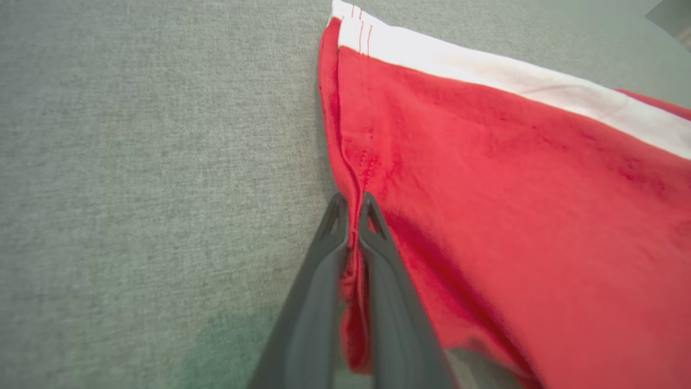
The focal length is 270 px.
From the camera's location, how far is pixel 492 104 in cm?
13.8

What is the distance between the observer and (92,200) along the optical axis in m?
0.089

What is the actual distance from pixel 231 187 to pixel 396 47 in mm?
113

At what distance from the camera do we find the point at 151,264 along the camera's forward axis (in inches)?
3.36

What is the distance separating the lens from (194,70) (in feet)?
0.400

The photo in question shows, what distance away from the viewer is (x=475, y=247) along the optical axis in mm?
105

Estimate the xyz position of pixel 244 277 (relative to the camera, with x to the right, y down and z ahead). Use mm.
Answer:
(-34, 31, 90)

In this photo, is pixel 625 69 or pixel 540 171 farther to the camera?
pixel 625 69

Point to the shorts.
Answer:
(513,216)

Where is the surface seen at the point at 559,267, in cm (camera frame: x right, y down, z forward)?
(9.5, 3.6, 11.3)

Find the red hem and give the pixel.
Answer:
[353, 254]

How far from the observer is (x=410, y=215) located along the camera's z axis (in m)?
0.104

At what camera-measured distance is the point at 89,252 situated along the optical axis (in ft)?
0.271

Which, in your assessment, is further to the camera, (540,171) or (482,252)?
(540,171)

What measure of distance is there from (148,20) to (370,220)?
0.153 m

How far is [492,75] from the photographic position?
0.145 meters

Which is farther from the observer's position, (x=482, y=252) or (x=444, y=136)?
(x=444, y=136)

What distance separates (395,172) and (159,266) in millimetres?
94
